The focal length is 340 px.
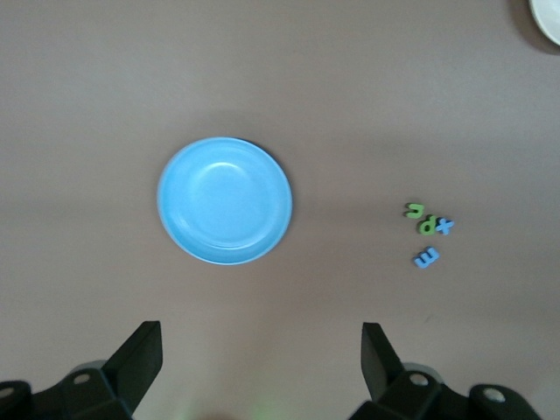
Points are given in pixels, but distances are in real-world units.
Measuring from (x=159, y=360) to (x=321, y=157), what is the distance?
1.372 ft

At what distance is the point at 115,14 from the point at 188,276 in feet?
1.324

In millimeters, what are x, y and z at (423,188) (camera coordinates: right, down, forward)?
(225, -40, 542)

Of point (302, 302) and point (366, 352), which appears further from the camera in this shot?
point (302, 302)

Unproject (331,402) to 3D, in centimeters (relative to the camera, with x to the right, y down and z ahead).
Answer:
(9.4, 36.7, 65.7)

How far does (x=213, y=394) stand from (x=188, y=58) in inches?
23.29

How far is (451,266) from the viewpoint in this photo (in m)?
0.582

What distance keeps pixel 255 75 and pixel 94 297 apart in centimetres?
45.5

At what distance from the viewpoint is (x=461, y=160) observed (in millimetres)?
531

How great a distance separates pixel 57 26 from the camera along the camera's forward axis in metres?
0.463

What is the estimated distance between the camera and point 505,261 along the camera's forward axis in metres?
0.582

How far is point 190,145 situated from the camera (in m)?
0.486

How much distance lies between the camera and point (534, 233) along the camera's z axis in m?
0.569

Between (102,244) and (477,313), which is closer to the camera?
(102,244)

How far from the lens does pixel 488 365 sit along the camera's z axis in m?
0.641

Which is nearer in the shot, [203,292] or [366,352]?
[366,352]

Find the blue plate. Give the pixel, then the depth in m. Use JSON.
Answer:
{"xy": [225, 199], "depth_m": 0.534}

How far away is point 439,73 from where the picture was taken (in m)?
0.493
